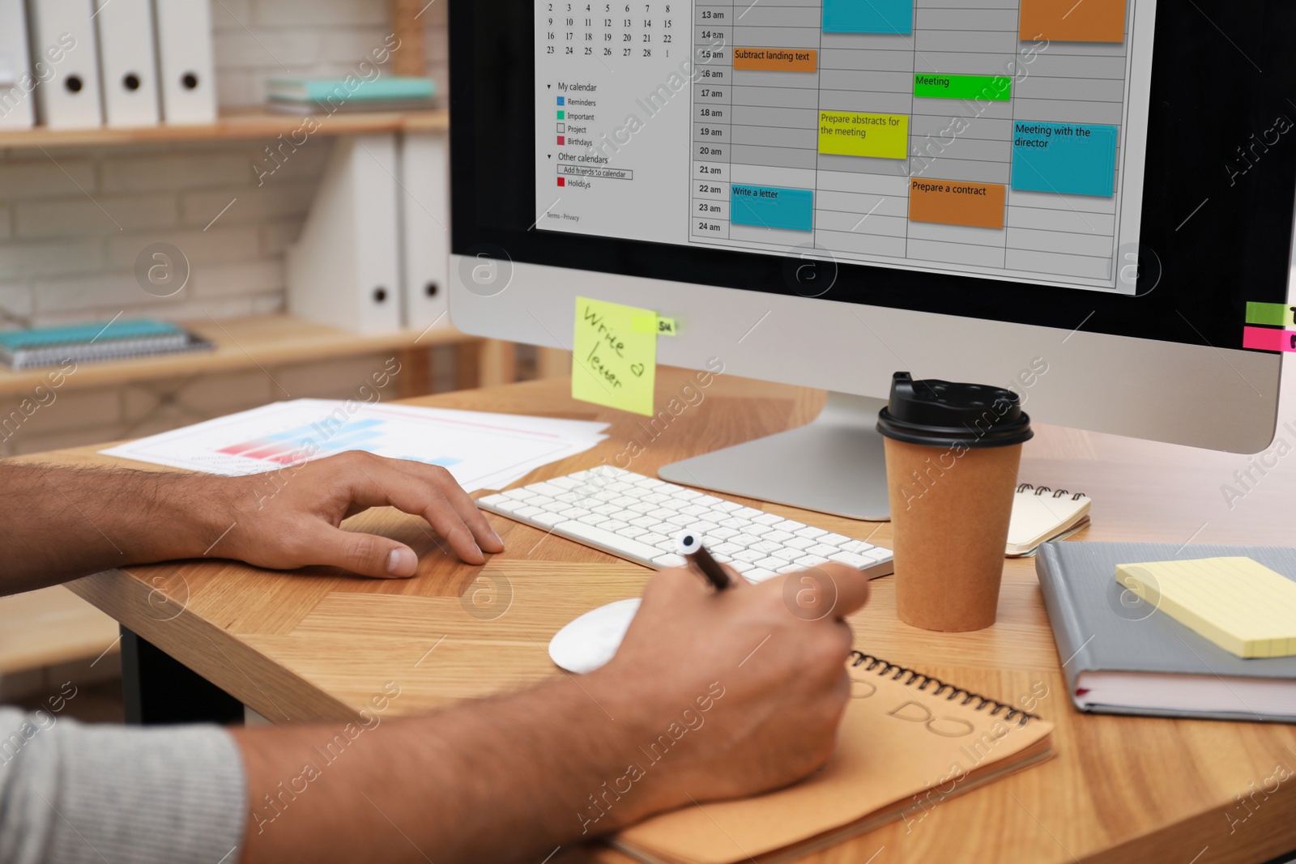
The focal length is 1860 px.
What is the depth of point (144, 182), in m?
2.220
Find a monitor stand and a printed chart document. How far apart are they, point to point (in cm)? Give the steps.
Monitor stand: pixel (805, 462), depth ≈ 125.4 cm
Printed chart document: pixel (373, 434), depth ≈ 135.1 cm
Gap across the image ≈ 30.5 cm
Depth gap = 135.1 − 125.4 = 9.7 cm
Straight-line distance = √(gap across the image² + depth gap²) = √(30.5² + 9.7²) = 32.0 cm
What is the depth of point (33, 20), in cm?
192.4
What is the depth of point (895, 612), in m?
1.032
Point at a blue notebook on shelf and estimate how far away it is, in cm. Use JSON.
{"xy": [350, 93], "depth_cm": 221.0}
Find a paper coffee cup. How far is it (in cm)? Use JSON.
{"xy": [950, 496], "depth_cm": 98.8}
